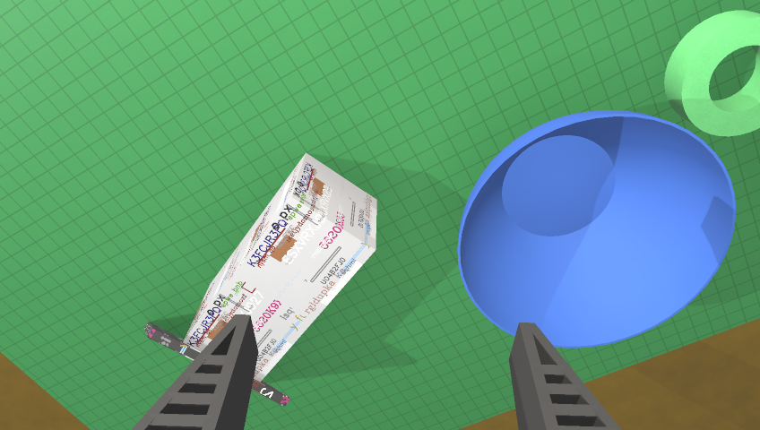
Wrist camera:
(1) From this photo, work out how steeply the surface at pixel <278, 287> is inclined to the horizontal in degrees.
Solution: Roughly 0 deg
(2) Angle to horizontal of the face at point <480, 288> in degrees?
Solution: Roughly 72 deg
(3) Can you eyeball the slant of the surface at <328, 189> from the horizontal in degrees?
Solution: Roughly 90 deg
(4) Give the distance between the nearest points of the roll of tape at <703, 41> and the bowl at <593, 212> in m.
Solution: Roughly 0.023m
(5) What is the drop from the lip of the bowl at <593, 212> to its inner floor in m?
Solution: Roughly 0.059m
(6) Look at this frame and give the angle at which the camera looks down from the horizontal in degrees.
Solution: Roughly 61 deg
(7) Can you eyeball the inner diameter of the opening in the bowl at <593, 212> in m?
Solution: Roughly 0.122m
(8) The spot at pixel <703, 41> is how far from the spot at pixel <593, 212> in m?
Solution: Roughly 0.101m
